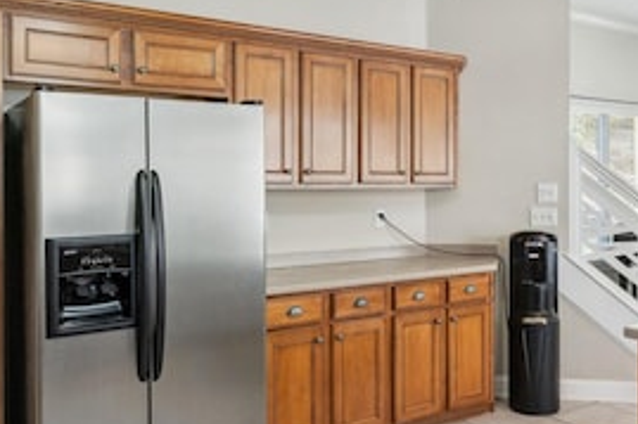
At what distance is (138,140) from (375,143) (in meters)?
1.61

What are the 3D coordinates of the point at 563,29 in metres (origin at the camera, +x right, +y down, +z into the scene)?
(1.51, -1.12, 4.02)

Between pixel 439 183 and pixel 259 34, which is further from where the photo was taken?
pixel 439 183

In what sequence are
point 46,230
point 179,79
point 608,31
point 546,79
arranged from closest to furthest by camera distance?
point 46,230 < point 179,79 < point 546,79 < point 608,31

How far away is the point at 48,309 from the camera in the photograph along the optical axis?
2.69 meters

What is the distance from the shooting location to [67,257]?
2724 mm

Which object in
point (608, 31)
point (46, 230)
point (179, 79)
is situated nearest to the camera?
point (46, 230)

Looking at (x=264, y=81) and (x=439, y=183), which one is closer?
(x=264, y=81)

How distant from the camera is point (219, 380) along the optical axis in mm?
3005

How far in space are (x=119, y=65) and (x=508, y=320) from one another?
2.58 metres

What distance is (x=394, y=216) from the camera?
4529 mm

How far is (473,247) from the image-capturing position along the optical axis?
4363 mm

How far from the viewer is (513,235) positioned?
404cm

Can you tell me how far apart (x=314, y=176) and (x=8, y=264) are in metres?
1.53

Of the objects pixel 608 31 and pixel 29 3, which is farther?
pixel 608 31

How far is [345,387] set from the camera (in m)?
3.52

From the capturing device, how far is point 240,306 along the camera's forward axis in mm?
3029

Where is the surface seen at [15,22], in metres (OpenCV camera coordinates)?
(-1.25, -0.80, 2.96)

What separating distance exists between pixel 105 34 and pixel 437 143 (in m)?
2.07

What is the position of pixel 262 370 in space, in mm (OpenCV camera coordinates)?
(-231, 686, 3101)

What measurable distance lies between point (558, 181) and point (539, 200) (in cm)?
17

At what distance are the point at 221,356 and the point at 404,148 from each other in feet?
5.79

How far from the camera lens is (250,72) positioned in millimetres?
3534
